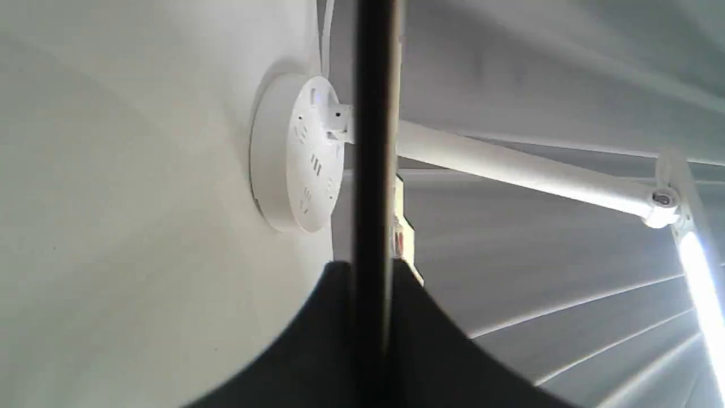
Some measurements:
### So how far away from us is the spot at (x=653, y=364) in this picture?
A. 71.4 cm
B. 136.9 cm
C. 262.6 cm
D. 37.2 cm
B. 136.9 cm

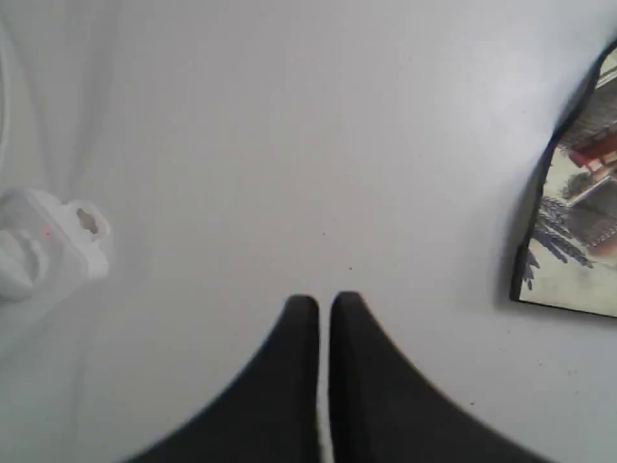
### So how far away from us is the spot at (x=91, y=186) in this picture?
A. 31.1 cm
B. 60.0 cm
A. 31.1 cm

